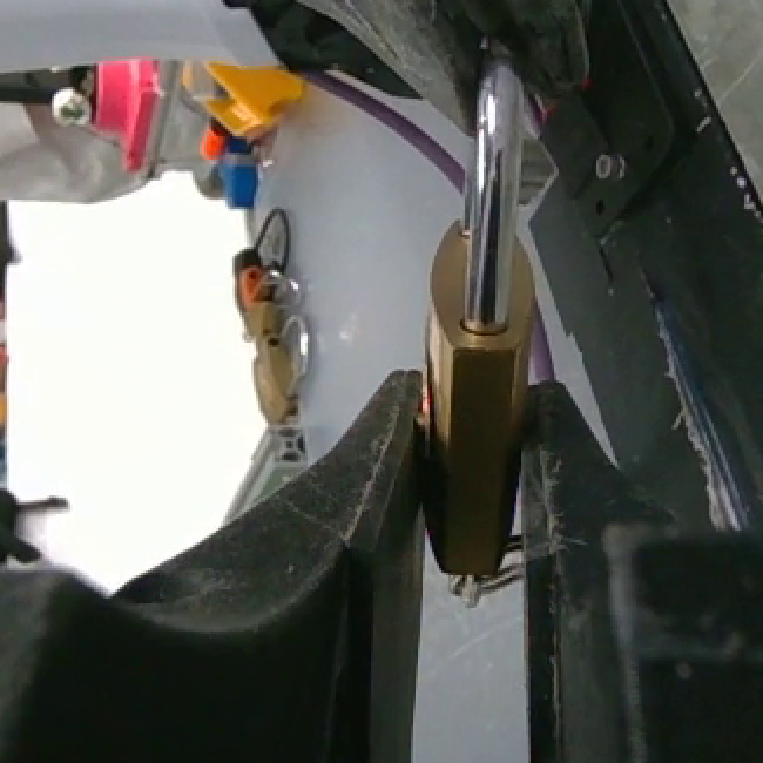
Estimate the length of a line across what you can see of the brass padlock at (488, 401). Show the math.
True size ≈ 1.2 cm
Edges: (426, 398), (525, 403)
Size in pixels = √((525 − 426)² + (403 − 398)²) = 99 px
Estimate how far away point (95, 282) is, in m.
2.675
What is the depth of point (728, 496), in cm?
35.4
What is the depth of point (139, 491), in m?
2.066
